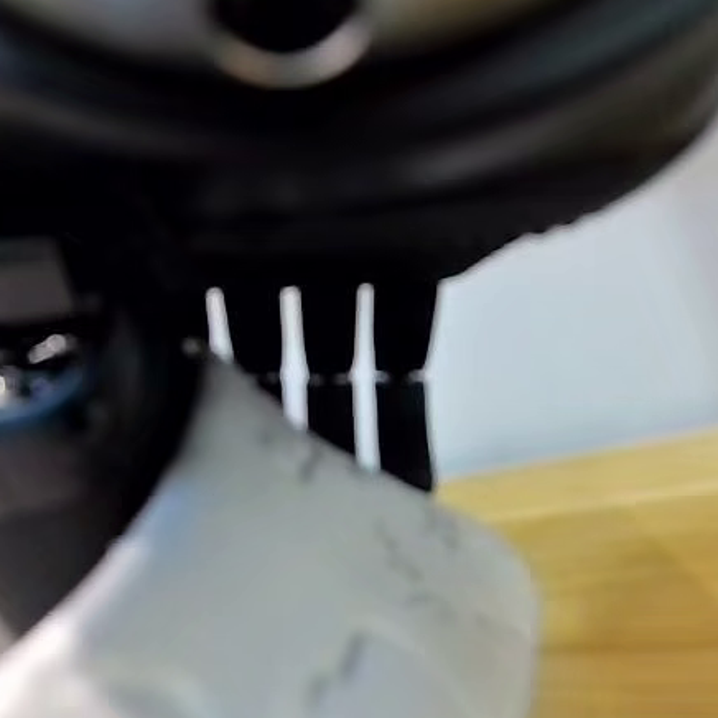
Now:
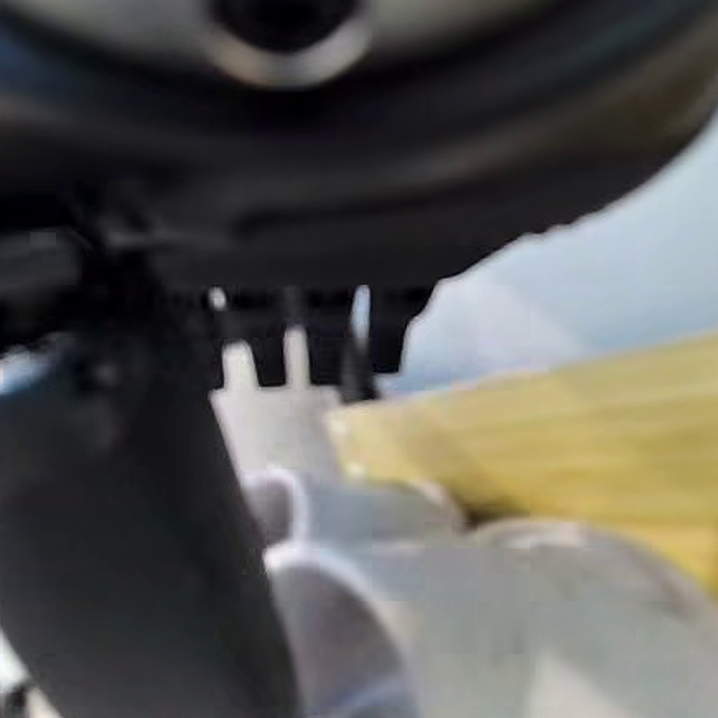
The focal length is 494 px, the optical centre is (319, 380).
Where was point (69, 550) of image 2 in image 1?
on the gripper
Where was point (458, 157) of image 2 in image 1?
on the gripper
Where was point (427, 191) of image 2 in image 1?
on the gripper
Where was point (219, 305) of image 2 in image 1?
on the gripper
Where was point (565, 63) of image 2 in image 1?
on the gripper
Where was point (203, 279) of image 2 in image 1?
on the gripper
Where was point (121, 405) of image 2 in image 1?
on the gripper
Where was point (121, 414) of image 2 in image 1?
on the gripper
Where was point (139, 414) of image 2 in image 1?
on the gripper
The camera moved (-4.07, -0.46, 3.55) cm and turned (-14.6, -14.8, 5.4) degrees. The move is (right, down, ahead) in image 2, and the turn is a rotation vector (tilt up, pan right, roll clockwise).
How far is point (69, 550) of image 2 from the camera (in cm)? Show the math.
Same point in image 1: it moves with the camera, so can't triangulate
Depth ≈ 6.4 cm
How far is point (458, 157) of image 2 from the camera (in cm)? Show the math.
Same point in image 1: it moves with the camera, so can't triangulate
Depth ≈ 5.0 cm
